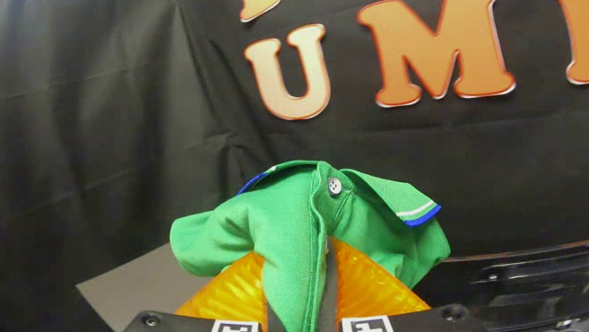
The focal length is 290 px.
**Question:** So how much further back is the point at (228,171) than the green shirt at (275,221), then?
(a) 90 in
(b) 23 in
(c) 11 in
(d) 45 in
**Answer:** d

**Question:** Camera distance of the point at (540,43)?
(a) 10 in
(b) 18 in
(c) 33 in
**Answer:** b

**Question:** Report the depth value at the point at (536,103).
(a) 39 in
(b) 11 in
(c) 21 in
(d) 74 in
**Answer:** c

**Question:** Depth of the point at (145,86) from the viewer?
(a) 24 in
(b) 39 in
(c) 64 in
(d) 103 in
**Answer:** b

